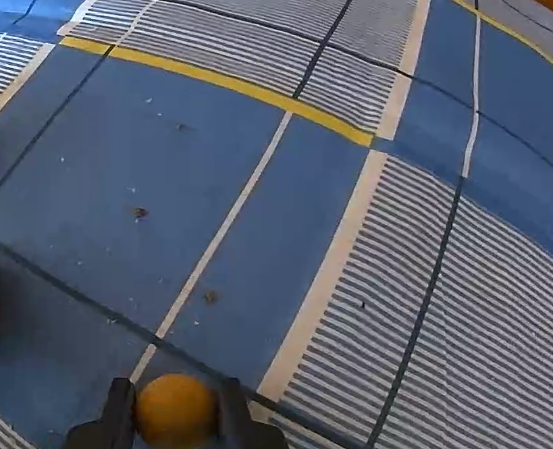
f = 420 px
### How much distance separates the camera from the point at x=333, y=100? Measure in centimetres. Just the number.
17.5

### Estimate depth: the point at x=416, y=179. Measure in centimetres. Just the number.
16.1

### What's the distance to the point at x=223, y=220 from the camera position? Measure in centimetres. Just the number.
14.7

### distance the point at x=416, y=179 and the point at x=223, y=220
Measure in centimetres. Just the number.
7.9

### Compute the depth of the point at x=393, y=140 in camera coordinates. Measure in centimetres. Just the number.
16.8

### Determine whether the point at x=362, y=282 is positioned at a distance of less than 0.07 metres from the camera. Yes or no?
No.

